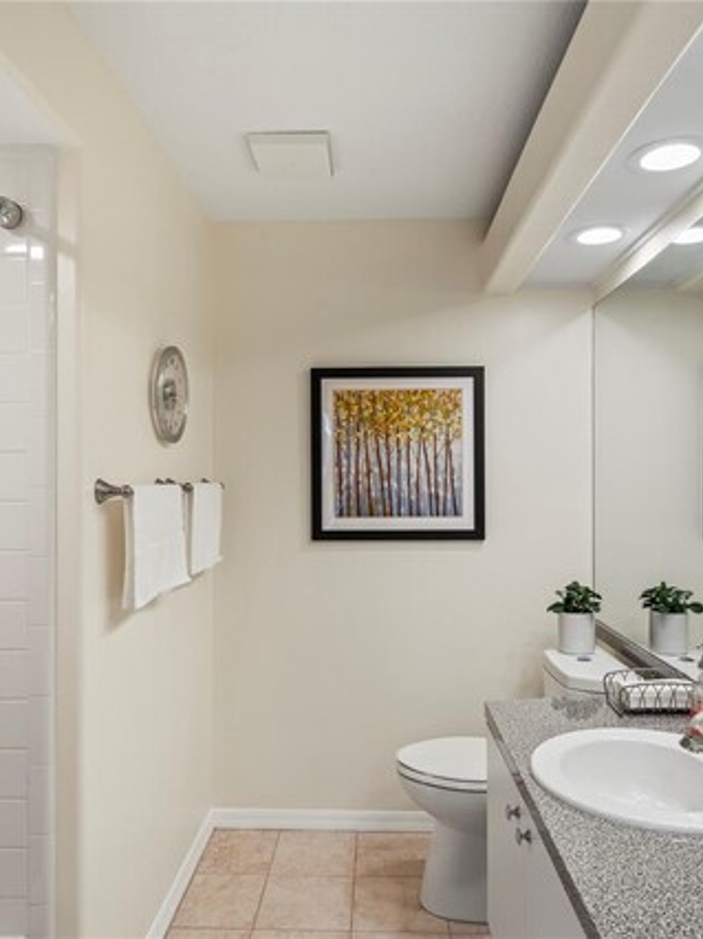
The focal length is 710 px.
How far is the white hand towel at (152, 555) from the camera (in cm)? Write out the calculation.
Opposite edges: (146, 484), (142, 608)
True span ≈ 34.8 cm
Apparent span = √((146 − 142)² + (608 − 484)²) = 124 px
Distance from the camera = focal length × true span ÷ apparent span = 710 × 34.8 ÷ 124 = 199.3 cm
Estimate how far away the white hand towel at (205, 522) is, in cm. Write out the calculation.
Opposite edges: (203, 480), (203, 572)
True span ≈ 32.8 cm
Apparent span = 572 − 480 = 92 px
Distance from the camera = focal length × true span ÷ apparent span = 710 × 32.8 ÷ 92 = 253.1 cm
